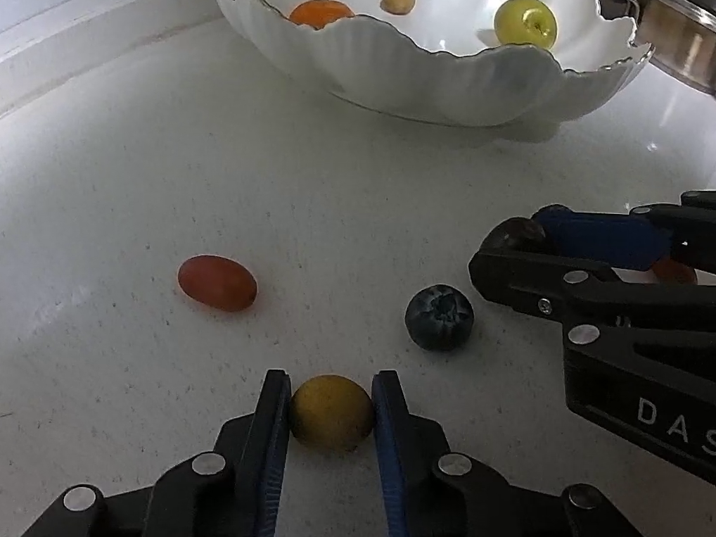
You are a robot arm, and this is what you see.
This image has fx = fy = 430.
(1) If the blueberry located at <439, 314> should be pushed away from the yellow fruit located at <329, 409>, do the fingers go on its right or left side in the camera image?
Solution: left
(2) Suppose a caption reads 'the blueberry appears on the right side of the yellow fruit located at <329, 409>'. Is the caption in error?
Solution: no
